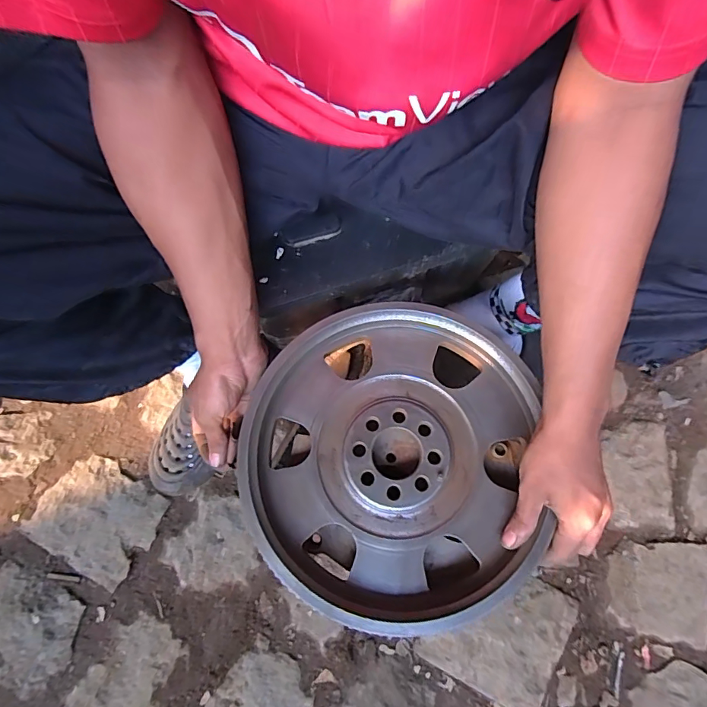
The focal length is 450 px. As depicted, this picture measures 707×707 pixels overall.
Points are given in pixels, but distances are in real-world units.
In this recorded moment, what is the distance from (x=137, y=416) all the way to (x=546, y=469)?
622 mm

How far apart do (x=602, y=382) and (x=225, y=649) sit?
65.0 cm

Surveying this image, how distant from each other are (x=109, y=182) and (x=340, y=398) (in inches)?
11.20

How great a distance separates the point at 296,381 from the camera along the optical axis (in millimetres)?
483

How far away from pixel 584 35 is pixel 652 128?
0.240ft

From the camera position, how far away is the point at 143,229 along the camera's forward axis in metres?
0.385

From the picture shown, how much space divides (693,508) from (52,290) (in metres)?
0.905

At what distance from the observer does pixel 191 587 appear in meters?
0.684

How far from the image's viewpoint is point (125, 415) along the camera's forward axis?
0.731 metres

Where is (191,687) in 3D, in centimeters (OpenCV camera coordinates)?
(-23.7, 48.9, 65.5)

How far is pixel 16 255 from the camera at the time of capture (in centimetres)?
33.5

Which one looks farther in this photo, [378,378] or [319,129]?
[378,378]

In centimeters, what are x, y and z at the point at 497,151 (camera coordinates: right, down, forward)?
(11.9, -16.7, 36.9)

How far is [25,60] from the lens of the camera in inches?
13.44

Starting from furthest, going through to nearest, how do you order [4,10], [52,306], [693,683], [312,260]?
[693,683], [312,260], [52,306], [4,10]

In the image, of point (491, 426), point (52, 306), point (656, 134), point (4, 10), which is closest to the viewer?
point (4, 10)

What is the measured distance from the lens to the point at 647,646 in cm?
67.5

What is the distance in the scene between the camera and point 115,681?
2.128 feet

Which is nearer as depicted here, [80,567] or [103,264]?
[103,264]

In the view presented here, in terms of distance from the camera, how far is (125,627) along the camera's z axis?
0.664 m

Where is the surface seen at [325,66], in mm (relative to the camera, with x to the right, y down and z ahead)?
(-16, -169, 264)

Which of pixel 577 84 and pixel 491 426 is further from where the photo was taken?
pixel 491 426

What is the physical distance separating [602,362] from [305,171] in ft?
1.022
